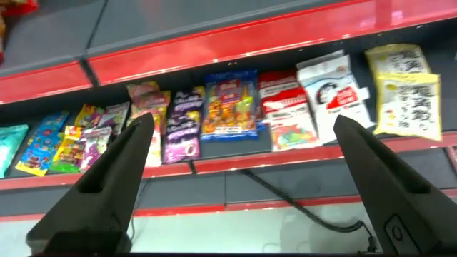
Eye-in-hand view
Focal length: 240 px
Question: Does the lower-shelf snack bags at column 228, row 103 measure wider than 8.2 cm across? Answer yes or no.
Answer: yes

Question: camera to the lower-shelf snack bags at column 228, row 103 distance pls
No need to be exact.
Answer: around 70 cm

